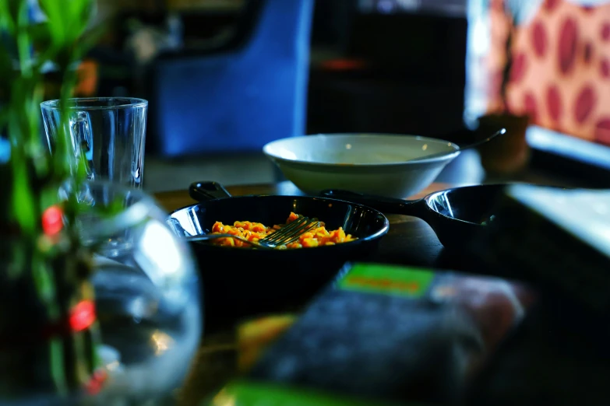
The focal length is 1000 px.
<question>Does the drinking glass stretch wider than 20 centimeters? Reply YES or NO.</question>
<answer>NO</answer>
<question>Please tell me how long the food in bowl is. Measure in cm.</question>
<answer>12.1</answer>
